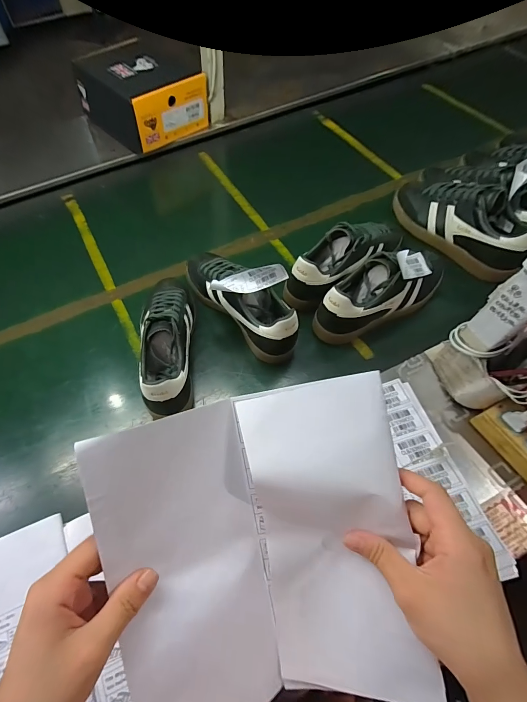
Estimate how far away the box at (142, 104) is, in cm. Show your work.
Edge pixels: (77, 92), (208, 92)
Physical span ~ 33.1 cm
Span in pixels = 208 - 77 = 131 px
Focal length ~ 330 px
Depth = focal length * physical span / span in pixels = 330 * 33.1 / 131 = 83.4 cm
